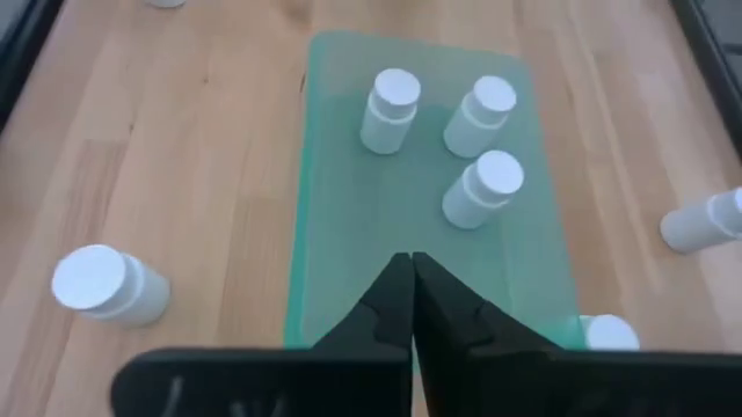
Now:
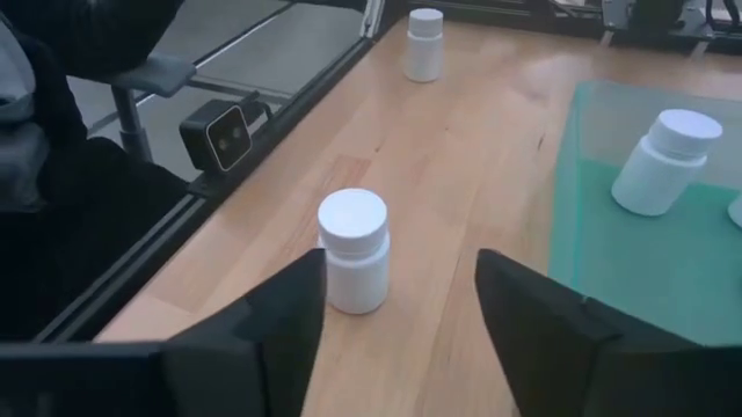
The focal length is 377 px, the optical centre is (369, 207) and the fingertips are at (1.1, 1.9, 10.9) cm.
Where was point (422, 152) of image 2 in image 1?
[184, 115]
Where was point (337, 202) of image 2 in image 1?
[74, 266]
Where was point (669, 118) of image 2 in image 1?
[383, 82]
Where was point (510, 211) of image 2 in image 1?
[279, 172]
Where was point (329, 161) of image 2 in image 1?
[77, 151]
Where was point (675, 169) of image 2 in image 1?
[394, 125]
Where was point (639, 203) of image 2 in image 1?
[378, 146]
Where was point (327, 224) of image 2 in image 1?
[67, 299]
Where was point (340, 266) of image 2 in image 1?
[102, 317]
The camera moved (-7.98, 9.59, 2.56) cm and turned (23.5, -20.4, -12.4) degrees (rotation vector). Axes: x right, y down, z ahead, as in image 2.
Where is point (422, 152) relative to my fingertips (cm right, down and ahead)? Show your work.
Match in image 1: (184, 115)
Lens distortion: small
With the camera's turn undone = (184, 115) rotated by (-23.5, 20.4, 12.4) degrees = (339, 254)
Shift in y = 254 - 152 = 102 px
Pixels from centre = 254 - 207 = 47 px
Depth = (focal length * move down - pixels from centre * move ahead) / shift = (377 * 9.59 - 47 * 2.56) / 102 = (3615.43 - 120.32) / 102 = 3495.11 / 102 = 34.3 cm
Right of the camera = (x - centre x) * depth / focal length = (422 - 369) * 34.3 / 377 = 4.8 cm
Down from the camera = (y - centre y) * depth / focal length = (152 - 207) * 34.3 / 377 = -5.0 cm
From the fingertips = (right, down, depth) - fingertips = (4.8, -5.0, 34.3) - (1.1, 1.9, 10.9) = (3.7, -6.9, 23.4) cm
Between the fingers? no
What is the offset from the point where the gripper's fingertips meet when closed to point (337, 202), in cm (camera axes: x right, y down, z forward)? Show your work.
Match in image 1: (74, 266)
Lens distortion: small
With the camera's turn undone = (74, 266) rotated by (-23.5, 20.4, 12.4) degrees = (209, 365)
Shift in y = 365 - 202 = 163 px
Pixels from centre = 365 - 207 = 158 px
Depth = (focal length * move down - pixels from centre * move ahead) / shift = (377 * 9.59 - 158 * 2.56) / 163 = (3615.43 - 404.48) / 163 = 3210.95 / 163 = 19.7 cm
Right of the camera = (x - centre x) * depth / focal length = (337 - 369) * 19.7 / 377 = -1.7 cm
Down from the camera = (y - centre y) * depth / focal length = (202 - 207) * 19.7 / 377 = -0.3 cm
From the fingertips = (right, down, depth) - fingertips = (-1.7, -0.3, 19.7) - (1.1, 1.9, 10.9) = (-2.8, -2.2, 8.8) cm
Between the fingers? no
